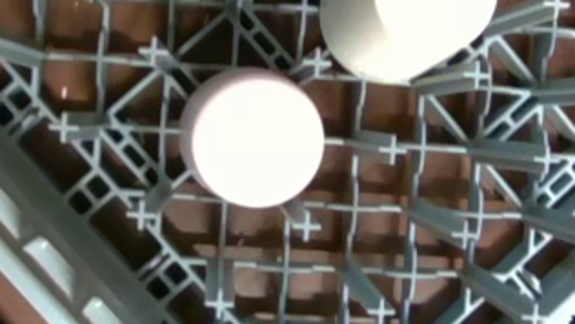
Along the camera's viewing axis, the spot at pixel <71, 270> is 291 mm out.
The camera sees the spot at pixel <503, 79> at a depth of 358 mm.
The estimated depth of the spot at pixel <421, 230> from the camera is 370 mm.
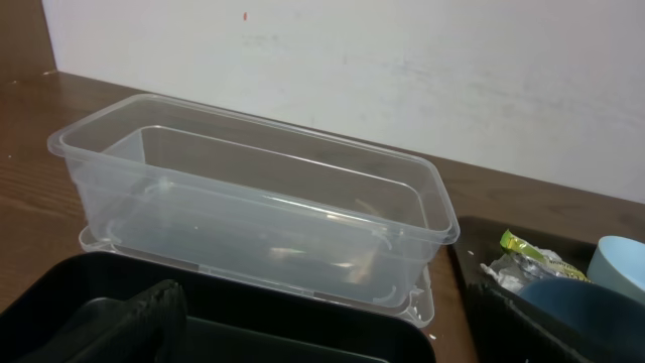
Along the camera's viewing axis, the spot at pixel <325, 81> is 568 mm out.
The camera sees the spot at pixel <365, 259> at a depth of 268 mm.
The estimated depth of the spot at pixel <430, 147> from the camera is 612 mm.
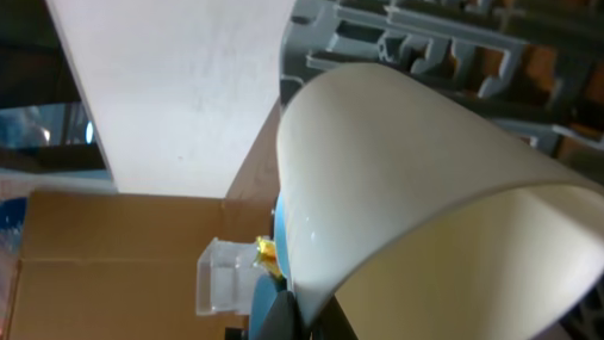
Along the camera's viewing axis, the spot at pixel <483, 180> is 79 mm out.
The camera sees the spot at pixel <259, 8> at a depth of 527 mm.
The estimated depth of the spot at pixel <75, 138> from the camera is 1002 mm.
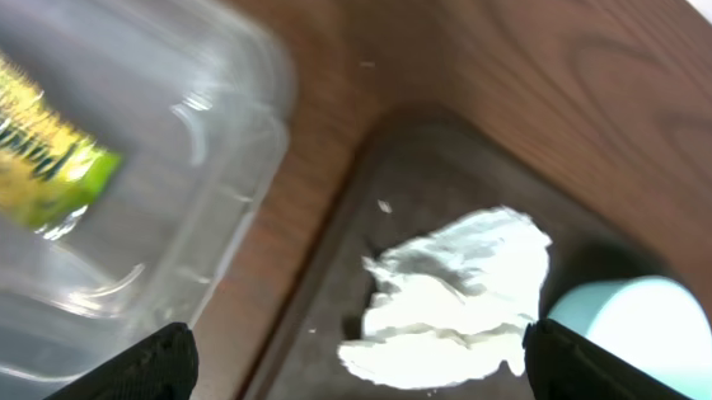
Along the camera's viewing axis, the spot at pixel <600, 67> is 304 mm out.
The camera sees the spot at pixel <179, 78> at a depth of 206 mm.
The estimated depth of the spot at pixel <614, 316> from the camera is 244 mm.
